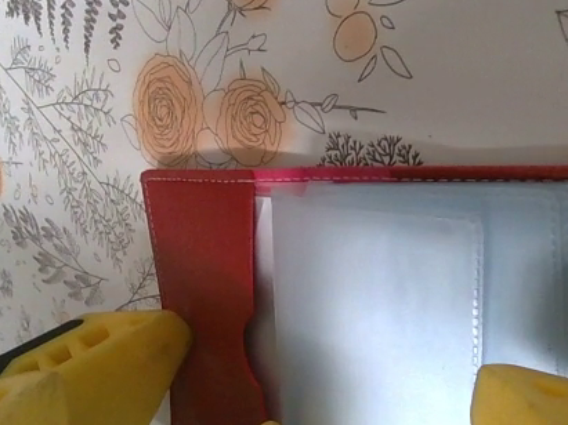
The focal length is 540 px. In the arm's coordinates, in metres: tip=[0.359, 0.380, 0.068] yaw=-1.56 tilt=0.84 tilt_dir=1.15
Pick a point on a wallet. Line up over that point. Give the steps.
Wallet: pixel (561, 271)
Spot straight below the gripper: (405, 323)
Gap right in the image ≈ 0.032 m
Gap up in the image ≈ 0.018 m
Image right, in the arm's axes = (cos(yaw), sin(yaw)) = (cos(-1.56), sin(-1.56)) = (0.011, -1.000)
Image up, in the arm's axes = (-sin(yaw), cos(yaw)) = (1.000, 0.011)
Move = gap right * image right + gap up * image up = 0.032 * (0.011, -1.000) + 0.018 * (1.000, 0.011) = (0.018, -0.032) m
New position = tip + move = (0.359, 0.380) + (0.018, -0.032) = (0.377, 0.348) m
Length of the move = sqrt(0.018^2 + (-0.032)^2) = 0.037 m
Already lined up (within 0.02 m)? 0.037 >= 0.02, so no
